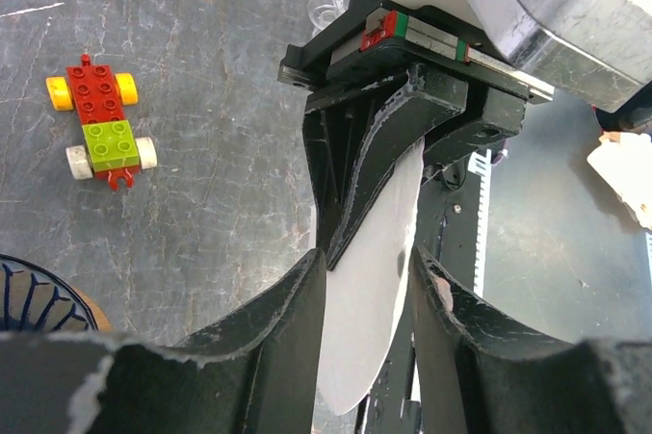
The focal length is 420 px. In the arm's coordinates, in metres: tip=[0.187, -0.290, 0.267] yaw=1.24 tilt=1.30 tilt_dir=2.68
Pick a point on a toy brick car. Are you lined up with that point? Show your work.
Toy brick car: pixel (117, 154)
Where the gripper would land if it went straight down: (245, 326)
Offset right in the image ≈ -0.118 m
Offset up in the image ≈ 0.119 m
Image right, in the arm's axes = (cos(yaw), sin(yaw)) = (cos(1.24), sin(1.24)) = (0.325, 0.946)
Image up, in the arm's axes = (-sin(yaw), cos(yaw)) = (-0.946, 0.325)
Move = offset right × image right + offset up × image up = -0.118 × (0.325, 0.946) + 0.119 × (-0.946, 0.325) = (-0.151, -0.073) m
New position = tip + move = (0.187, -0.290) + (-0.151, -0.073) = (0.036, -0.363) m
Distance to move = √((-0.151)² + (-0.073)²) = 0.168 m
Lined up (within 0.02 m)? 0.168 ≥ 0.02, so no
